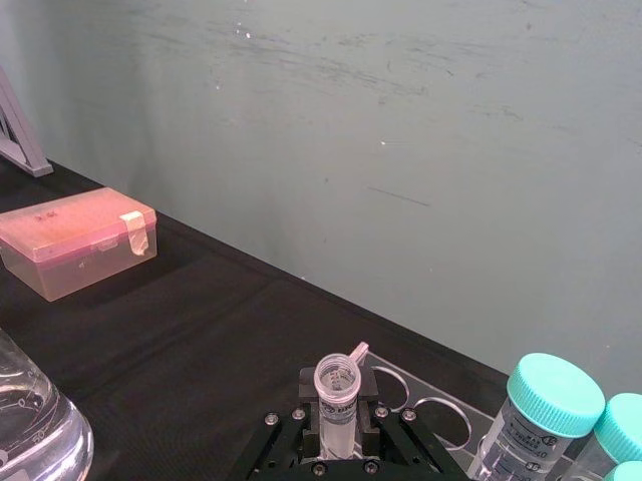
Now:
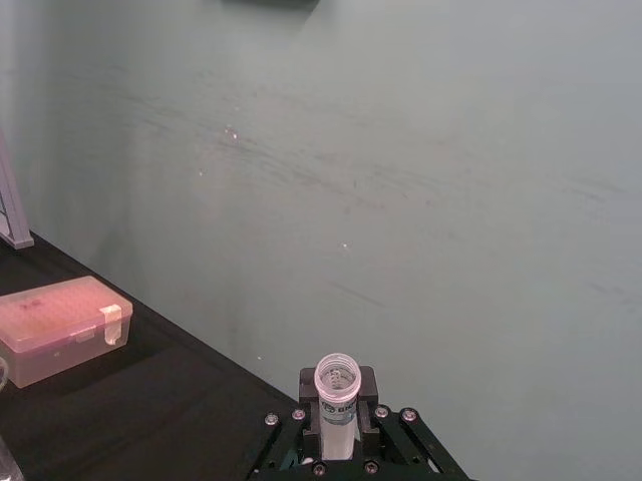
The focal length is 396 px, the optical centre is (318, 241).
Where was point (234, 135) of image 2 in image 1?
[247, 35]
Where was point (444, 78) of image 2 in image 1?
out of view
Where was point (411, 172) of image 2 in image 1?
[456, 41]
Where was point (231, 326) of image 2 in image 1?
[270, 247]
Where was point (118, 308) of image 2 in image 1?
[140, 214]
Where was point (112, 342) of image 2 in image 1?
[140, 252]
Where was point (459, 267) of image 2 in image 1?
[519, 148]
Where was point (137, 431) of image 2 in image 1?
[177, 336]
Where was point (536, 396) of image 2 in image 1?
[613, 285]
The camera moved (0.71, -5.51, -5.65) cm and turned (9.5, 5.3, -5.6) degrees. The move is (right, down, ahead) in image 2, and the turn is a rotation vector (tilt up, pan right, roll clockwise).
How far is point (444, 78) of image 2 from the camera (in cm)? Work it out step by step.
Same point in image 1: out of view, so can't triangulate
Depth ≈ 62.8 cm
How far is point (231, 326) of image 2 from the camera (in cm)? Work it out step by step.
Same point in image 1: (270, 247)
Lens distortion: small
With the camera's turn undone = (270, 247) rotated by (-9.5, -5.3, 5.6) degrees = (228, 307)
Disparity in y = 307 − 326 = -19 px
Pixels from centre = 307 − 241 = 66 px
Depth = (focal length × move down − pixels from centre × move ahead) ÷ disparity = (396 × (-5.51) − 66 × (-5.65)) ÷ (-19) = (-2181.96 − (-372.9)) ÷ (-19) = -1809.06 ÷ (-19) = 95.2 cm
